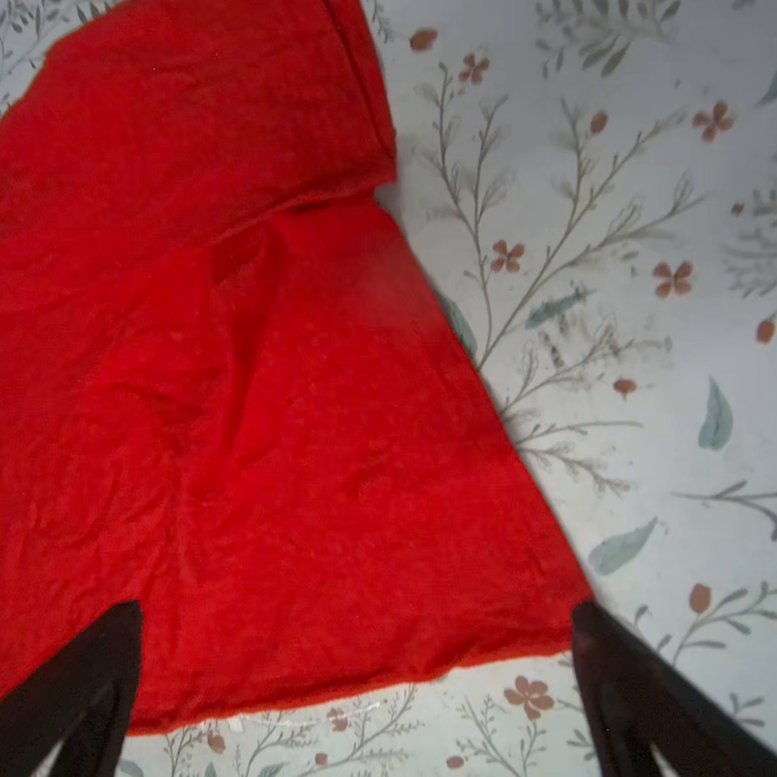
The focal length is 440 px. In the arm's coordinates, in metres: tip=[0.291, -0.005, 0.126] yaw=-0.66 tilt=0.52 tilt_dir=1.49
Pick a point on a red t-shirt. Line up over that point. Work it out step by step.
Red t-shirt: at (160, 370)
Going straight down, the gripper lands at: (426, 486)
Error right in the picture ≈ -0.146 m
Error up in the picture ≈ 0.050 m
Picture right, in the arm's axes = (cos(yaw), sin(yaw)) = (cos(-0.66), sin(-0.66)) = (0.790, -0.613)
Picture up, in the arm's axes = (-sin(yaw), cos(yaw)) = (0.613, 0.790)
Move = error right × picture right + error up × picture up = -0.146 × (0.790, -0.613) + 0.050 × (0.613, 0.790) = (-0.085, 0.129) m
New position = tip + move = (0.291, -0.005) + (-0.085, 0.129) = (0.206, 0.124) m
Distance to move = √((-0.085)² + 0.129²) = 0.154 m
Lined up before the move (within 0.02 m)? 0.154 ≥ 0.02, so no
